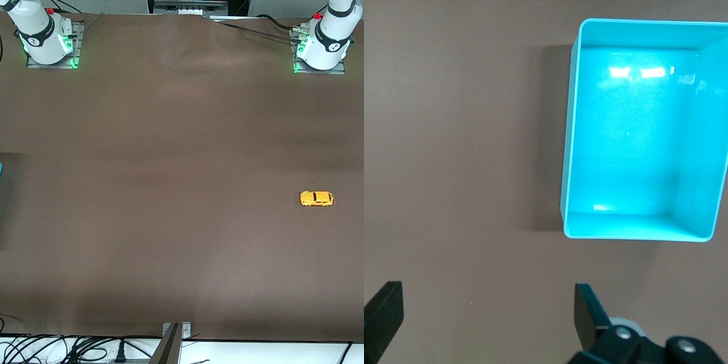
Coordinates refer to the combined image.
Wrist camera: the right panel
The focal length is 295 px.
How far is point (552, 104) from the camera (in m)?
0.52
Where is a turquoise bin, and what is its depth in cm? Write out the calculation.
Position in the image: (722, 136)
Opposite edges: (647, 239), (663, 22)
Apparent size = √((663 - 647)² + (239 - 22)²) = 218 px
True size ≈ 31.8 cm
Distance from the camera = focal length × true size / apparent size = 295 × 31.8 / 218 = 43.0 cm
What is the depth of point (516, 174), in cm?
54.8
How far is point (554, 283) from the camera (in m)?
0.60
